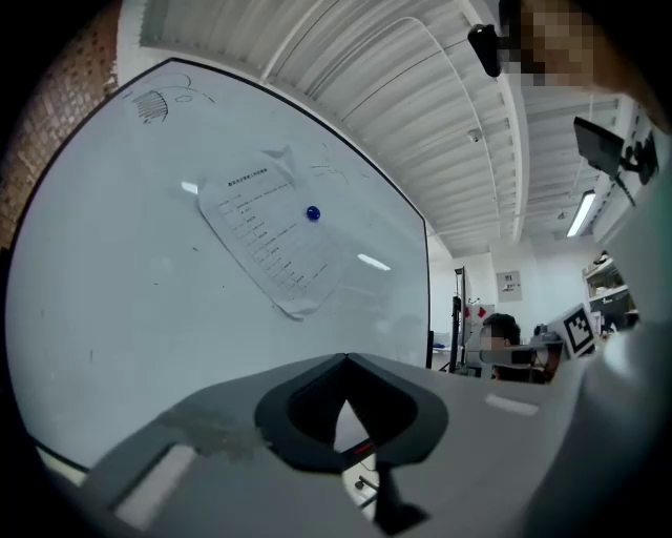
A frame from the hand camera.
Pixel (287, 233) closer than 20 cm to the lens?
no
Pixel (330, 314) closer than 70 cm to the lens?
yes
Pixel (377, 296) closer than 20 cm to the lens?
no
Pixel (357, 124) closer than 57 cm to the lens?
no
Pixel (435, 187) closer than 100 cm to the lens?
no
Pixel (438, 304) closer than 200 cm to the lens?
no
